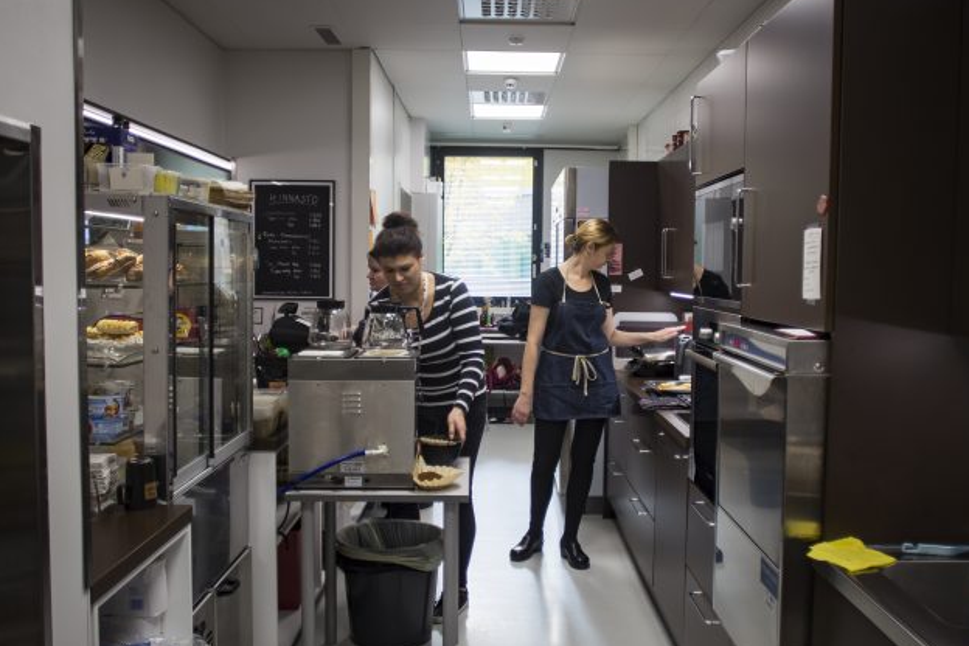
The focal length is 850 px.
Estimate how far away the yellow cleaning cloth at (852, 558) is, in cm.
171.8
